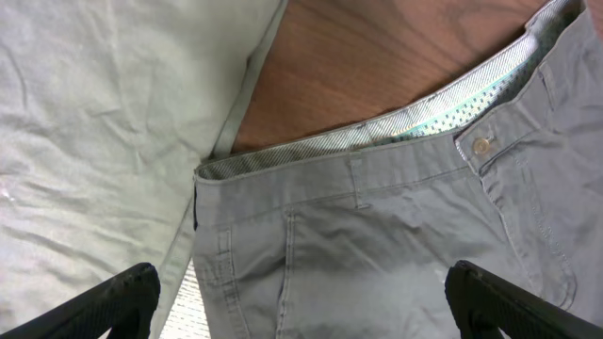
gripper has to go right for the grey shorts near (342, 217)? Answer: yes
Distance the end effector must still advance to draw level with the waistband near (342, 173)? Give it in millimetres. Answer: About 172 millimetres.
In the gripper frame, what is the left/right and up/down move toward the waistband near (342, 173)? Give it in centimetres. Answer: Move the gripper 3 centimetres right and 5 centimetres down.
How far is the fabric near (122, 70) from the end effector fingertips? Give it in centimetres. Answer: 22 centimetres in a straight line.
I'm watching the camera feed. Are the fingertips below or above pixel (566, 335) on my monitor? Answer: The fingertips appear above pixel (566, 335) in the image.
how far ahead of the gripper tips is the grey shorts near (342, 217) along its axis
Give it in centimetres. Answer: Roughly 16 centimetres ahead of the tips.
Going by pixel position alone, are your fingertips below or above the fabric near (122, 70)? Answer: The fingertips appear below the fabric near (122, 70) in the picture.
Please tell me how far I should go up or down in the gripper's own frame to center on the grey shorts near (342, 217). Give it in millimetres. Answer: Go 85 millimetres down.
